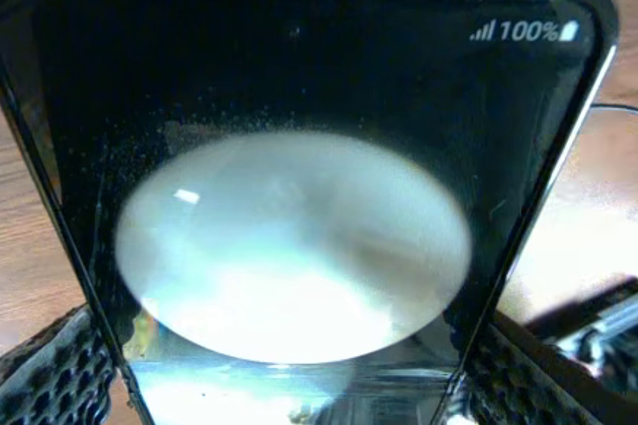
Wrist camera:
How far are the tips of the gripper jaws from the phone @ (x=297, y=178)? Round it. approximately 4cm
